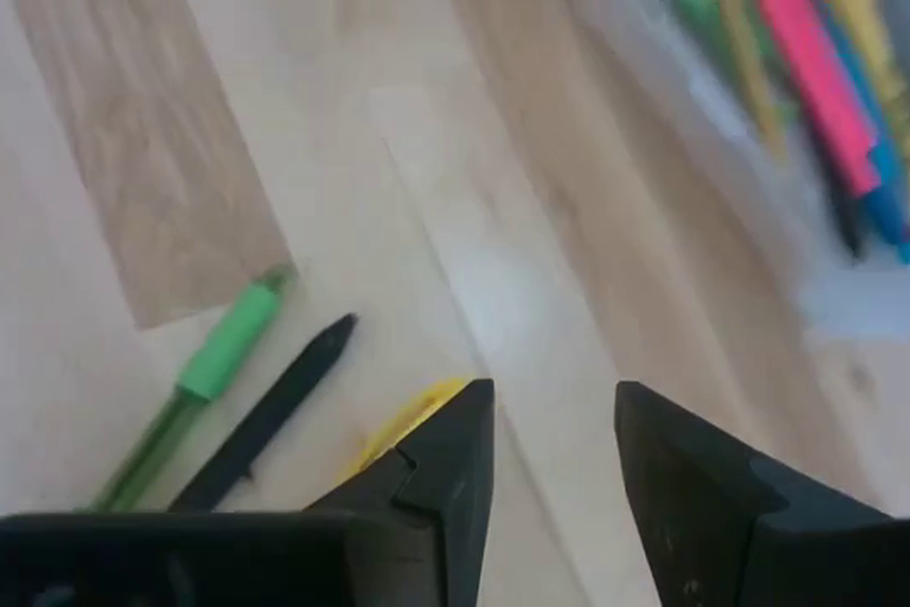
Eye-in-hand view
If the gripper's shell got scuffed by the black pen at (x=268, y=412), which side, left or right in the camera's view, would the scuff most likely be on?
Left
A puck slides from the green pen at (x=201, y=397) horizontally toward the left border of the image. Will it go over the image's central vertical line?
No
Drag the green pen at (x=201, y=397) horizontally toward the nearest side edge of the frame. Which of its sides is at the back, right or left?
Right
